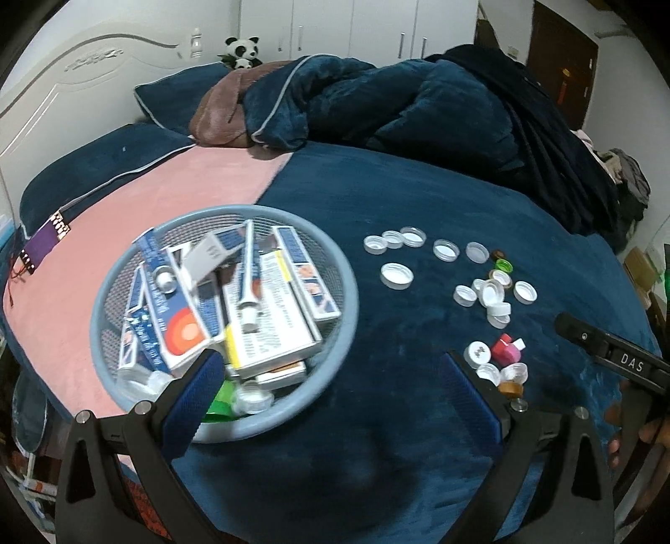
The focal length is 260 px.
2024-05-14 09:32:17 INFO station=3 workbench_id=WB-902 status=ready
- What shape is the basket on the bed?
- The basket is round.
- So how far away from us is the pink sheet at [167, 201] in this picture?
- approx. 447 mm
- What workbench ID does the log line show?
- The workbench ID is WB-902.
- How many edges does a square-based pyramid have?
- Eight edges
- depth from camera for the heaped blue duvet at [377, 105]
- approx. 604 mm
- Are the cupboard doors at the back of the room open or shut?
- The cupboard doors are shut.
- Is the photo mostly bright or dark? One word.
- Bright
